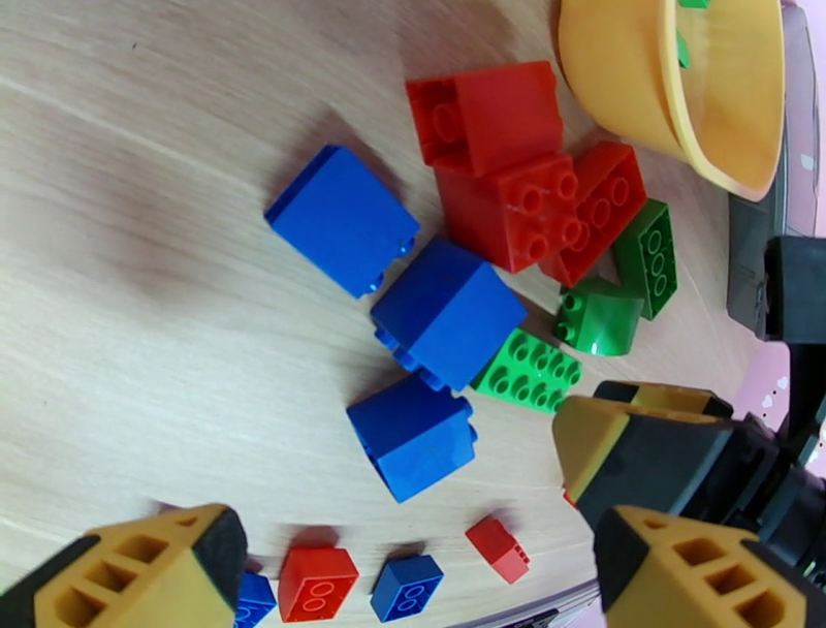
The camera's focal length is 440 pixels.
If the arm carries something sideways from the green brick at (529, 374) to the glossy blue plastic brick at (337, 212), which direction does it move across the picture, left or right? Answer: Left
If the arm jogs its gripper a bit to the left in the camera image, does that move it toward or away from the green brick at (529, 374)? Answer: Away from
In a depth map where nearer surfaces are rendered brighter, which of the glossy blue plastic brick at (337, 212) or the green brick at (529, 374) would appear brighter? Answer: The glossy blue plastic brick
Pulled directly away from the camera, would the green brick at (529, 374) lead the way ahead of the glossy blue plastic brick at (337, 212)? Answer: Yes
